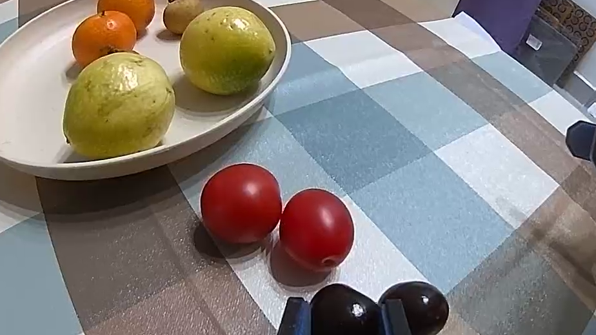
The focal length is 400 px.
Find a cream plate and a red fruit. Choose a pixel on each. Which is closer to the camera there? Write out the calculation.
Cream plate: pixel (16, 108), depth ≈ 16.5 cm
Red fruit: pixel (317, 227), depth ≈ 14.1 cm
Depths: 14.1 < 16.5
Answer: red fruit
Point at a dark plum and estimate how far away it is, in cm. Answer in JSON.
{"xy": [346, 317], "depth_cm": 12.6}
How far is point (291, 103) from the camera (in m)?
0.221
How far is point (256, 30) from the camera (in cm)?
18.1
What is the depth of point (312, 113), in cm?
21.9
